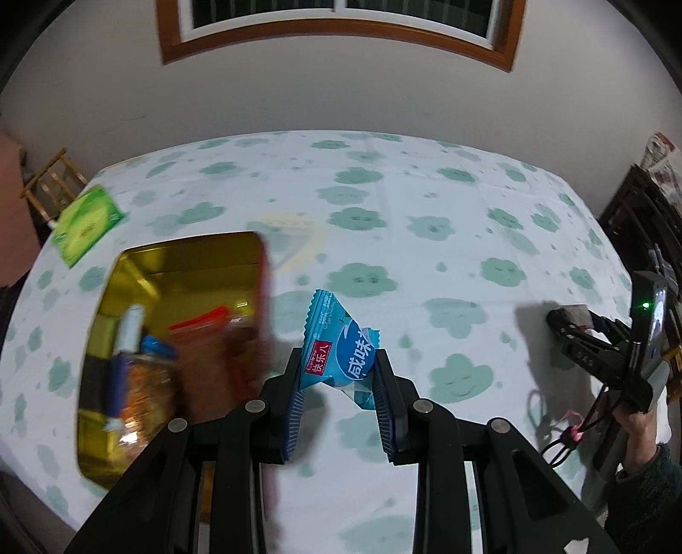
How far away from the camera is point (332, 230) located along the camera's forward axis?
29.4 cm

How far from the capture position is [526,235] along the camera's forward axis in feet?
1.047

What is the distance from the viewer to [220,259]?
242 mm

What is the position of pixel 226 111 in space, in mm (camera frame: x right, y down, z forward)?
(-491, -773, 868)

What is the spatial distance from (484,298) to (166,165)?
0.576m

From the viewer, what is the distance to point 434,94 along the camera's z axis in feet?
2.799

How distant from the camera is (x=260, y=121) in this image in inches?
36.88

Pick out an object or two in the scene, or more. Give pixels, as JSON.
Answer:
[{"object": "green pack", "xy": [88, 224]}]

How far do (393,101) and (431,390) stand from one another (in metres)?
1.138

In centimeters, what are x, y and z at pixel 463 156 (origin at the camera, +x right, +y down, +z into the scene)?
(24.8, -26.8, 43.7)

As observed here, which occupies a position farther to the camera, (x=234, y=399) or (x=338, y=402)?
(x=338, y=402)

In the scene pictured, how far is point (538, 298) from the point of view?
10.06 inches

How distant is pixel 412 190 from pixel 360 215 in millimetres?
103

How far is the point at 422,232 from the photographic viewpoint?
0.990ft

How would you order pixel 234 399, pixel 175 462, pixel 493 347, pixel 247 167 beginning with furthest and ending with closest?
1. pixel 247 167
2. pixel 493 347
3. pixel 234 399
4. pixel 175 462

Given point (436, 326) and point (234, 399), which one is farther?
point (436, 326)

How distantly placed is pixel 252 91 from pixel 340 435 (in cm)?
118.5

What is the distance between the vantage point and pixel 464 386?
20.1 cm
